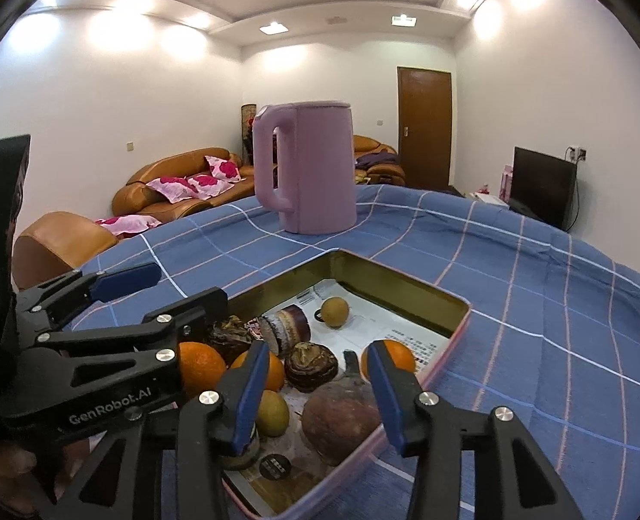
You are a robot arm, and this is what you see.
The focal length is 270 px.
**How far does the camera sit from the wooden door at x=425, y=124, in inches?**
142.1 inches

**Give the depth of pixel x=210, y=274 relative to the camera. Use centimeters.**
31.8 centimeters

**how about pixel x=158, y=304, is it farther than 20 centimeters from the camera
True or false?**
true

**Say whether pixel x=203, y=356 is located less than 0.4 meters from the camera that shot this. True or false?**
true

